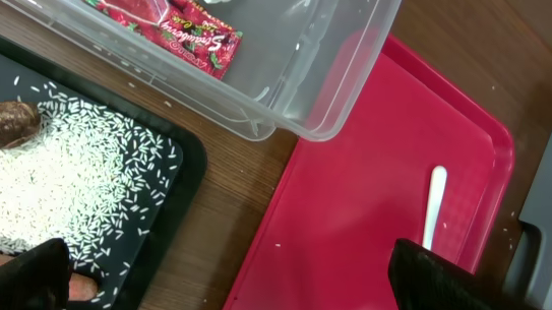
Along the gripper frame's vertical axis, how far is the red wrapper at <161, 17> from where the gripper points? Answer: It's 4.3 centimetres up.
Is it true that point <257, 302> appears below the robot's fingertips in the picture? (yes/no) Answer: Yes.
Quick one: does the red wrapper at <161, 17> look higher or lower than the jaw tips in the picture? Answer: In the picture, the red wrapper at <161, 17> appears higher than the jaw tips.
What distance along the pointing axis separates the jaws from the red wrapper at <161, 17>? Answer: It's 20.9 centimetres.
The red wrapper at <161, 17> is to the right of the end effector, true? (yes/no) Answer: No
